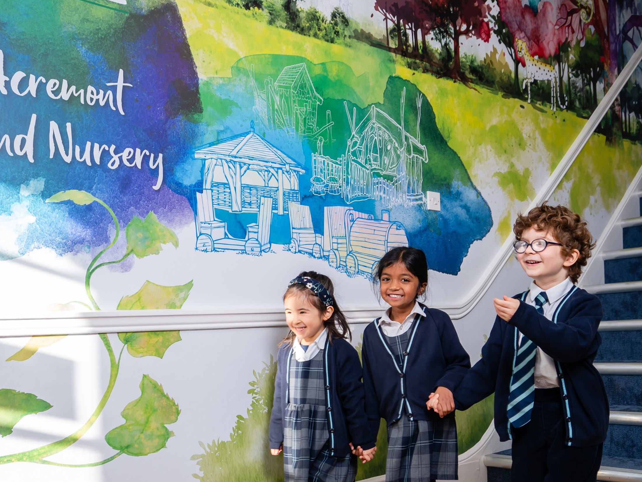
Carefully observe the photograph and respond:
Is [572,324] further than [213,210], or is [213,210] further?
[213,210]

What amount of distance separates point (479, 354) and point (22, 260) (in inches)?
86.6

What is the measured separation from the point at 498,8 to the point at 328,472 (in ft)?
8.25

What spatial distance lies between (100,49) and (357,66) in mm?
1139

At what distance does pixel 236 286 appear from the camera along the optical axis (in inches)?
91.7

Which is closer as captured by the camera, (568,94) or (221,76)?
(221,76)

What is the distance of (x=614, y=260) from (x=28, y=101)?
337cm

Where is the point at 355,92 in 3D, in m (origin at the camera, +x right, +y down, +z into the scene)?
(0.14, -0.60, 2.83)

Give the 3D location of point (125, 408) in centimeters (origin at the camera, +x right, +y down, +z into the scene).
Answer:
(-59, 51, 201)

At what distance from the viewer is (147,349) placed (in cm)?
209

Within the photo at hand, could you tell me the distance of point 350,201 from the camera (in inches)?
109

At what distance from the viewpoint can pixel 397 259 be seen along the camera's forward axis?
87.2 inches

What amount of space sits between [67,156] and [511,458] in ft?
5.79

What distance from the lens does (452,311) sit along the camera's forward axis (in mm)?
3163

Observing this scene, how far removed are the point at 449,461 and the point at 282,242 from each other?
0.94 m

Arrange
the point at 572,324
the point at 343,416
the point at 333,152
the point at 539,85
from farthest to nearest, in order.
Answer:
the point at 539,85, the point at 333,152, the point at 343,416, the point at 572,324

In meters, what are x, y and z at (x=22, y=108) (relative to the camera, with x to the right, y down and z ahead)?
(-0.83, -0.37, 1.89)

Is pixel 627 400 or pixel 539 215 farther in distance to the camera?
pixel 627 400

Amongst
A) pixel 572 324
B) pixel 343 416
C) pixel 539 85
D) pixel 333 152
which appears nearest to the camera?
pixel 572 324

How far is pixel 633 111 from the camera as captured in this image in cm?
452

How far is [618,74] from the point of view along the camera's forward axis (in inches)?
174

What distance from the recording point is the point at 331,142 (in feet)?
8.91

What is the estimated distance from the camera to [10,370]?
1795 millimetres
